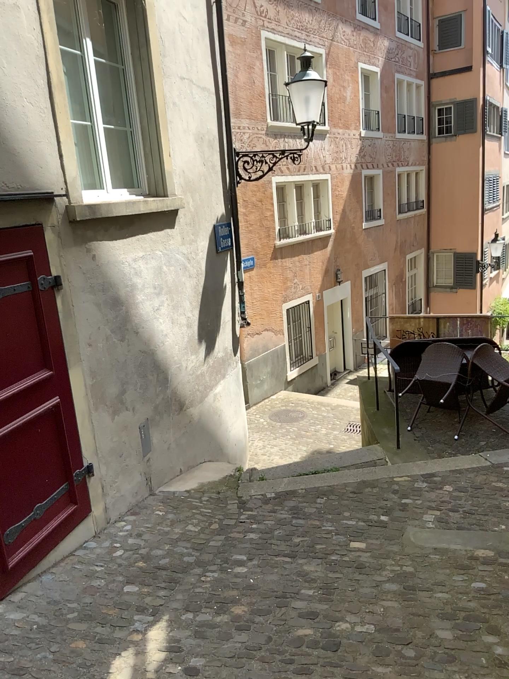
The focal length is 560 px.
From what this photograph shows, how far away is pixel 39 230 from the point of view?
132 inches

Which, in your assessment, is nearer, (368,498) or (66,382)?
(66,382)

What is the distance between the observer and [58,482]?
355cm

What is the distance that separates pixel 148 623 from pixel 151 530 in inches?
46.0

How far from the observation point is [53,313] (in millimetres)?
3465

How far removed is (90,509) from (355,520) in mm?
1869

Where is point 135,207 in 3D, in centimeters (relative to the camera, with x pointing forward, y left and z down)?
(436, 93, -101)

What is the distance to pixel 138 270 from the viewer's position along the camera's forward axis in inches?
179

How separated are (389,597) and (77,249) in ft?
9.29

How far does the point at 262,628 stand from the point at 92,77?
3881mm

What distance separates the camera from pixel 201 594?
123 inches

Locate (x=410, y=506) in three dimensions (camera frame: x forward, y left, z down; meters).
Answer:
(4.27, -1.17, 1.28)

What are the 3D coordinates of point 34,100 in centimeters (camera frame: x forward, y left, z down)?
(335, 131, -140)

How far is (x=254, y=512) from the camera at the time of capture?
434 cm

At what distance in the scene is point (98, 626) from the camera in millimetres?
2830

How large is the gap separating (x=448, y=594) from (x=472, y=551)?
57 centimetres

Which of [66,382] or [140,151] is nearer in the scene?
[66,382]

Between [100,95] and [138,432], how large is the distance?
2.66 m

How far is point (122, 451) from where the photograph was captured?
4.39 m

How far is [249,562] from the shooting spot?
3.49 m
